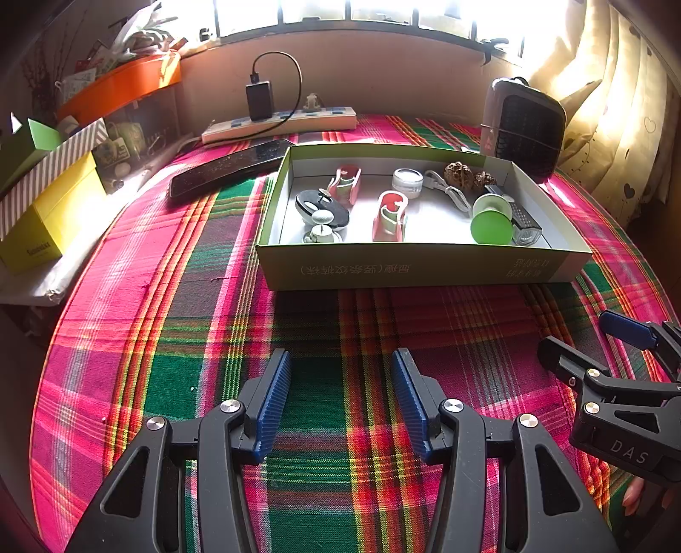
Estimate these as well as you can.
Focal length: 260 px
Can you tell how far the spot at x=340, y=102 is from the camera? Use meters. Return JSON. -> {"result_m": 0.455}
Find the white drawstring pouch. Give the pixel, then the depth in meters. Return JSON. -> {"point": null, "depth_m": null}
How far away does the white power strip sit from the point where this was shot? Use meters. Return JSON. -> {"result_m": 0.347}
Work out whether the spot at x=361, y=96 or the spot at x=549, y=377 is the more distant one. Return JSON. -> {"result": "spot at x=361, y=96"}
